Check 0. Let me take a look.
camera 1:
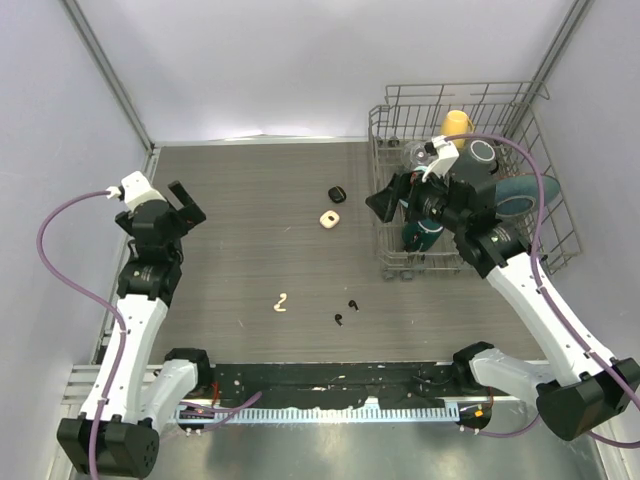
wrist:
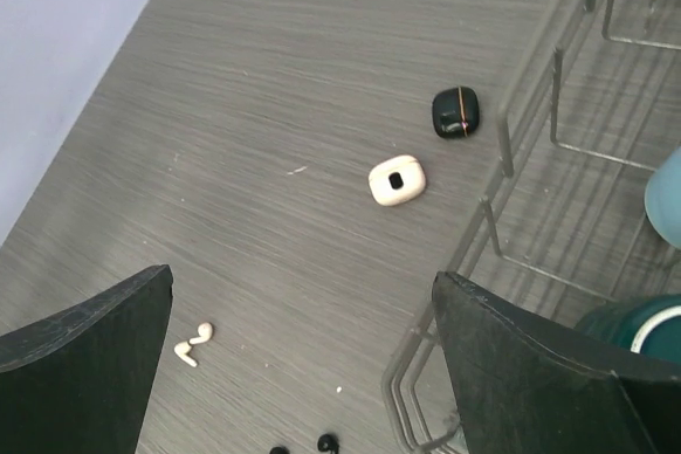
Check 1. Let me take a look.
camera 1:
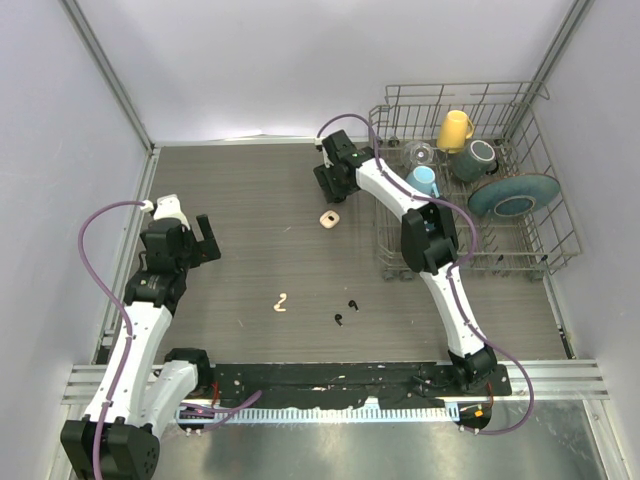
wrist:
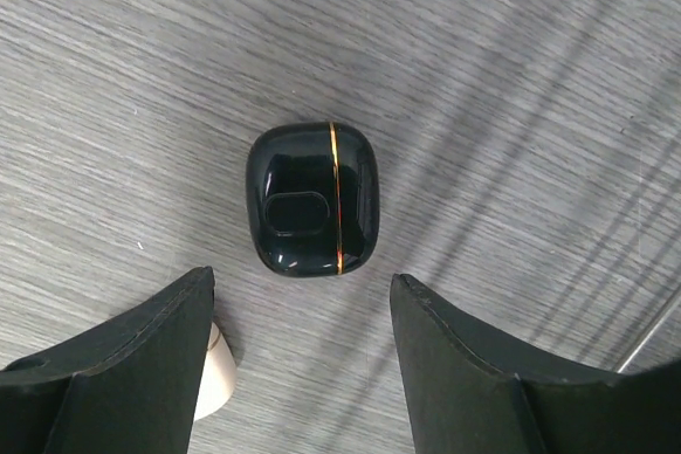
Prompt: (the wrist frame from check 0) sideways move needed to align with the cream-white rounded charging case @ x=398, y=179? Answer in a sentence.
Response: Centering the tool tip on the cream-white rounded charging case @ x=398, y=179 calls for a sideways translation of 9 cm to the right.

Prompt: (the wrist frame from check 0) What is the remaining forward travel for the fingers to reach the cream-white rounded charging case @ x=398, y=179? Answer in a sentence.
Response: The approach depth from the fingertips to the cream-white rounded charging case @ x=398, y=179 is about 24 cm.

